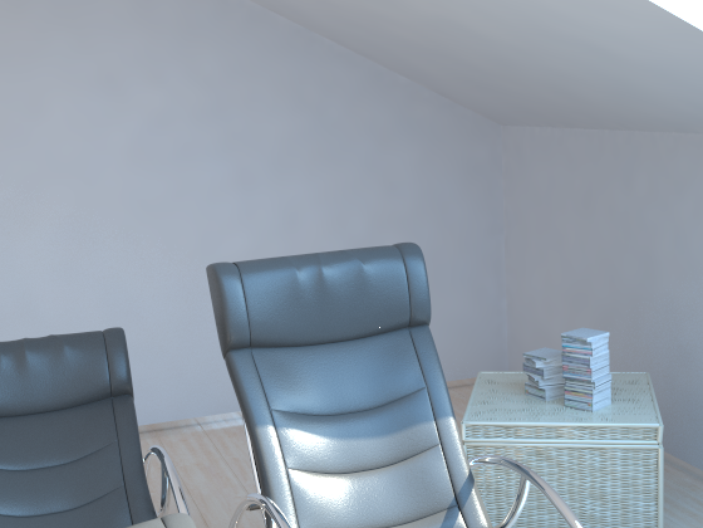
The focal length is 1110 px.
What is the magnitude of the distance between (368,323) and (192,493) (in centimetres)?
175

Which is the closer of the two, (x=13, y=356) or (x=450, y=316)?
(x=13, y=356)

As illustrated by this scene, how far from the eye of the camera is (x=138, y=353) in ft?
19.5

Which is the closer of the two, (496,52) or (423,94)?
(496,52)

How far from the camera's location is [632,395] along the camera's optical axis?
14.8ft

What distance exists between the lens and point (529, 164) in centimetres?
618

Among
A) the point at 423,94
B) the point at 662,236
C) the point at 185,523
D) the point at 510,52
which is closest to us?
the point at 185,523

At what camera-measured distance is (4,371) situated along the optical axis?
13.1 ft

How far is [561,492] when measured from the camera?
4.26 m

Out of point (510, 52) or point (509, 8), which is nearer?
point (509, 8)

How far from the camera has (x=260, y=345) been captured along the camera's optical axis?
365 cm

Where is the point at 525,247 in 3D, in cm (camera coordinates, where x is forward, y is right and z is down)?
(632, 97, -9)

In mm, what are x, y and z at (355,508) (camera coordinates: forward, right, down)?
(3450, 13, 761)

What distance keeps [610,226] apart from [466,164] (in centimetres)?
120

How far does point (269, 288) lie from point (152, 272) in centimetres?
241

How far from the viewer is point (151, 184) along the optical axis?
5855mm

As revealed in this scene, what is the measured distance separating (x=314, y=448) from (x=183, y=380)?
2.68m

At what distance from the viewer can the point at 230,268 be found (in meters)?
3.64

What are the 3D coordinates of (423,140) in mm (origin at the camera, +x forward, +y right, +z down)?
(6316, 403, -693)

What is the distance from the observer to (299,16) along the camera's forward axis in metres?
5.78

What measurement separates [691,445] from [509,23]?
207cm

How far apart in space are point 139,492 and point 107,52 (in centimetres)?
277

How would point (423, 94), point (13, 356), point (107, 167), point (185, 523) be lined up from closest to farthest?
1. point (185, 523)
2. point (13, 356)
3. point (107, 167)
4. point (423, 94)
